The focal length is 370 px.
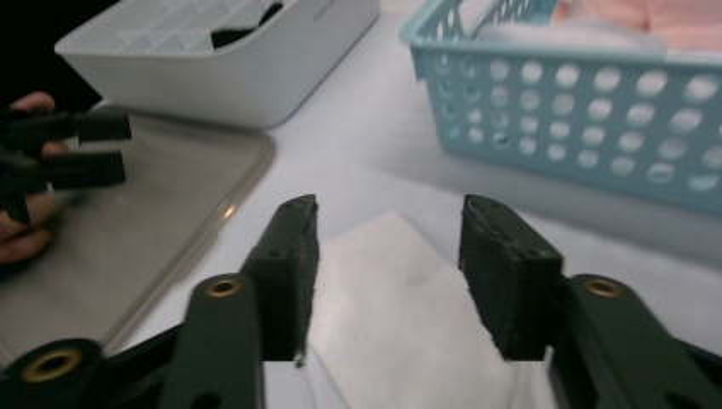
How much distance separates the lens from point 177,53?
0.938 feet

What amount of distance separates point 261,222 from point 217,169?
0.273ft

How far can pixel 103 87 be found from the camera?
0.411m

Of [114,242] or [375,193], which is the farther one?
[114,242]

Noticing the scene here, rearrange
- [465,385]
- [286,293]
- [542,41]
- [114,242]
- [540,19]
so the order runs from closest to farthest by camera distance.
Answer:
[286,293], [465,385], [542,41], [114,242], [540,19]

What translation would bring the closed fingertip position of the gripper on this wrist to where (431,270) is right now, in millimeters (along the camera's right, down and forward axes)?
(29, 28, 83)

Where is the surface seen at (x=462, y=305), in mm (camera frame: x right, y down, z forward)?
(49, 49, 178)

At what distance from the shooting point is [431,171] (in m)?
0.241

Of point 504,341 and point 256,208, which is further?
point 256,208

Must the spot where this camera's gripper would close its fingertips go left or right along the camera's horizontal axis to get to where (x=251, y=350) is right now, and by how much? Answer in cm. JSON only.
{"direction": "left", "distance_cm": 2.4}

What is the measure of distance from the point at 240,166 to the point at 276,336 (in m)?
0.245

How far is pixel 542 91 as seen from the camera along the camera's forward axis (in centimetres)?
17.1

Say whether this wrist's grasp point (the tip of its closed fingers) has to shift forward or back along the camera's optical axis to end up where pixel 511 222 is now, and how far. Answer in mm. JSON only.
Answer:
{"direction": "back", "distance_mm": 29}

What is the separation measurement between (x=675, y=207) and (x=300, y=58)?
0.275 meters

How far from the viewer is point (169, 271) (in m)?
0.245

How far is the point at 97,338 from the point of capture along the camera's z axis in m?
0.223

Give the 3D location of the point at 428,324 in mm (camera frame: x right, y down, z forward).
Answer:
(33, 58, 177)

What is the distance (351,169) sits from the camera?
0.864 ft

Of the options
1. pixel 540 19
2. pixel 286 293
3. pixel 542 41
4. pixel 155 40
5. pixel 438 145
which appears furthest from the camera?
pixel 155 40

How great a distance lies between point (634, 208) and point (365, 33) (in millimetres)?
311

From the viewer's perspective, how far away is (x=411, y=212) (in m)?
0.224

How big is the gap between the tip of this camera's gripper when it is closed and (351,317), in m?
0.095

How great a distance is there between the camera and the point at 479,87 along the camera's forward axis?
0.620 ft

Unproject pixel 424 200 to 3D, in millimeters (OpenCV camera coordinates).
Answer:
(40, -2, 227)

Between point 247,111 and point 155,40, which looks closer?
point 247,111

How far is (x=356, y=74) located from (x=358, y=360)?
0.260 m

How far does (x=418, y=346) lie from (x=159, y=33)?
1.534ft
